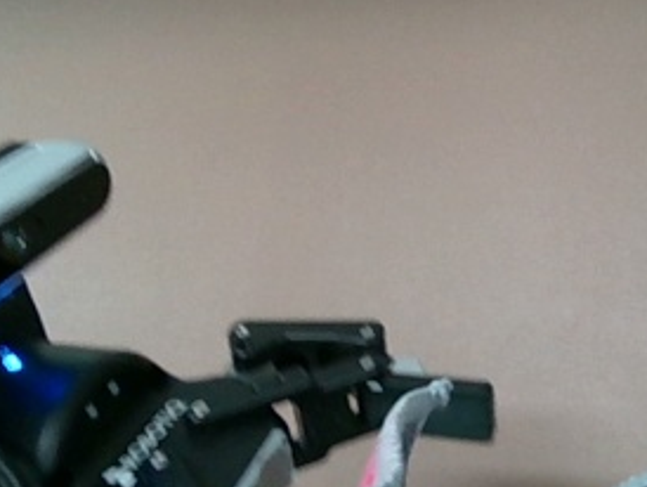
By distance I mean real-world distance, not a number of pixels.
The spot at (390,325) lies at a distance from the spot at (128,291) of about 22.2 centimeters.
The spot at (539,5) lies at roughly 58.5 centimeters from the camera.
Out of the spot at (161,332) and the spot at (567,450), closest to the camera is the spot at (567,450).
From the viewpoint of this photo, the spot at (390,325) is 57.7 centimeters away.
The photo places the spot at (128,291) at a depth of 69.6 centimeters.
